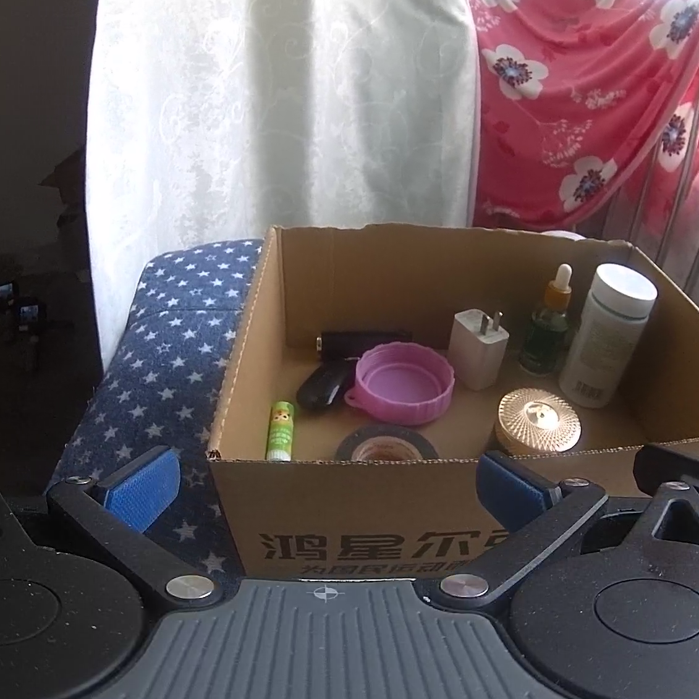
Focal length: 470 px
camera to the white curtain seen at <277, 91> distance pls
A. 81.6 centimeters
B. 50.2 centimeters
A
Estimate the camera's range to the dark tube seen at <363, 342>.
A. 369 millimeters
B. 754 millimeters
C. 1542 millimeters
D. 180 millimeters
A
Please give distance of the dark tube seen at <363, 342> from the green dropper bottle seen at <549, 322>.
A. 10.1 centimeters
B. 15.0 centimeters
B
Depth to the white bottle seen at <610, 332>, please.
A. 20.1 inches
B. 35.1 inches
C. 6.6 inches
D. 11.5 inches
D
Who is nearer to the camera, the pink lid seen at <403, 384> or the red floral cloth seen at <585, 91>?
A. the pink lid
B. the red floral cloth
A
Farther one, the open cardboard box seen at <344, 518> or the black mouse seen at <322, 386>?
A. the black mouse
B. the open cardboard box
A
